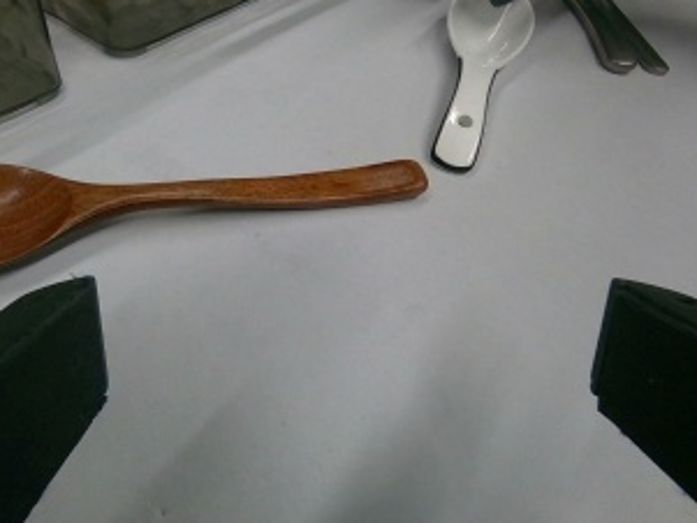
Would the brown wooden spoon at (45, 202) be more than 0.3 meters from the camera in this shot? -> No
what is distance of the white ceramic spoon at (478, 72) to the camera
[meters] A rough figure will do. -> Approximately 0.24 meters
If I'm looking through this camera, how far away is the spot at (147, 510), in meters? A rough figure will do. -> Approximately 0.11 meters
